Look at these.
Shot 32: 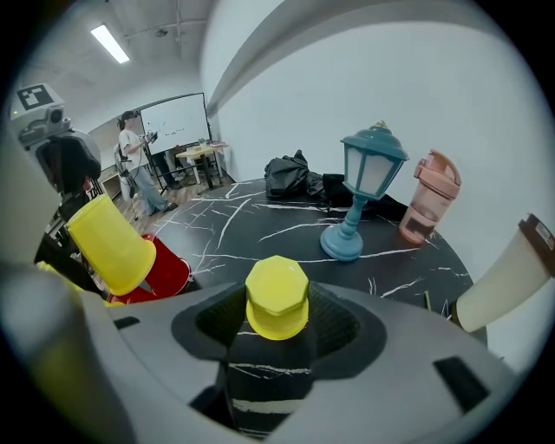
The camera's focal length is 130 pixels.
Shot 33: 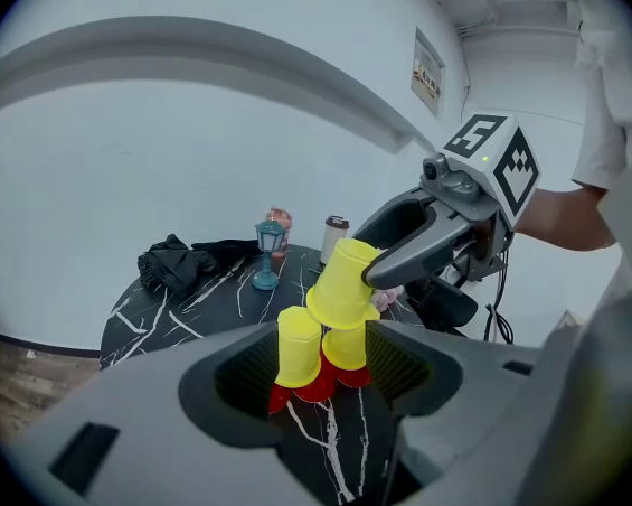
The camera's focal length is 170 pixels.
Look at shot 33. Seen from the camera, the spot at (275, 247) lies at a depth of 42.1 centimetres.
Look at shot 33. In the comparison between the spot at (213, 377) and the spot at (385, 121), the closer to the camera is the spot at (213, 377).
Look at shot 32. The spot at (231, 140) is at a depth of 168.8 centimetres.
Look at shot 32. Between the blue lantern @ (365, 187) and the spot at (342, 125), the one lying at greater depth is the spot at (342, 125).
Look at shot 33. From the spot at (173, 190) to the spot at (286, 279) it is 52.8 centimetres.
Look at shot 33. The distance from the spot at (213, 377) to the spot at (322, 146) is 86.1 centimetres.
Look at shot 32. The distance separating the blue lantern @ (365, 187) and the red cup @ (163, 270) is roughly 26.6 centimetres.
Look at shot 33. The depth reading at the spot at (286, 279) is 51.8 centimetres.
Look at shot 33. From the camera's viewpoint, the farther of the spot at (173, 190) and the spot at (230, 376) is the spot at (173, 190).
